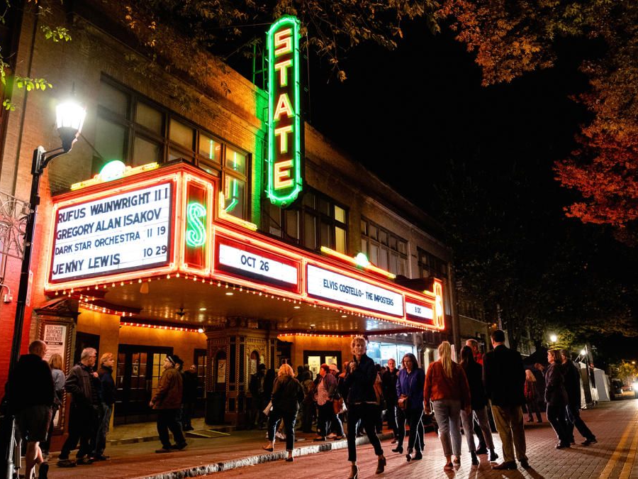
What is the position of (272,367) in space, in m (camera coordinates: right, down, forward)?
(-1.49, 4.13, 17.95)

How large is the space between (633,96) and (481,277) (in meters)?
17.3

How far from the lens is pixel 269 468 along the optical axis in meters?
9.19

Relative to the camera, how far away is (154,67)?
45.1 ft

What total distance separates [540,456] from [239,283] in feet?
20.2

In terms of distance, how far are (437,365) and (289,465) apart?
3.22 metres

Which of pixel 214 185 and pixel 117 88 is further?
pixel 117 88

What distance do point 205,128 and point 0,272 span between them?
7297mm

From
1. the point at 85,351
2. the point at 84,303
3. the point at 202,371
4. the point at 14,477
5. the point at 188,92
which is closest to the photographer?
the point at 14,477

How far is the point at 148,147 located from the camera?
567 inches

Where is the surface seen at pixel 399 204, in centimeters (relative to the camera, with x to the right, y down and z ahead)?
(404, -174, 2746)

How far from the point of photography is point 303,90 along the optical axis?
16.0 m

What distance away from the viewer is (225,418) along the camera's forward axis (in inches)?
651

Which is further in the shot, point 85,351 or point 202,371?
point 202,371

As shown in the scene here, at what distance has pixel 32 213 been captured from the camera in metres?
8.28

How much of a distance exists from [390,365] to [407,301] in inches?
222

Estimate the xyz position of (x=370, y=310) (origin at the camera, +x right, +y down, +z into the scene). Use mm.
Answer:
(1515, 2080, 16128)

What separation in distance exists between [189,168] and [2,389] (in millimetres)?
5109

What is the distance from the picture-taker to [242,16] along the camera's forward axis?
12.0m

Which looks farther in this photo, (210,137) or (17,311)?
(210,137)

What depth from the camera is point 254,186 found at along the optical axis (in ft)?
56.6

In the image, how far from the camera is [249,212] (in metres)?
16.9

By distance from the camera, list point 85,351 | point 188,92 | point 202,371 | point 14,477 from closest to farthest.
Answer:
1. point 14,477
2. point 85,351
3. point 188,92
4. point 202,371
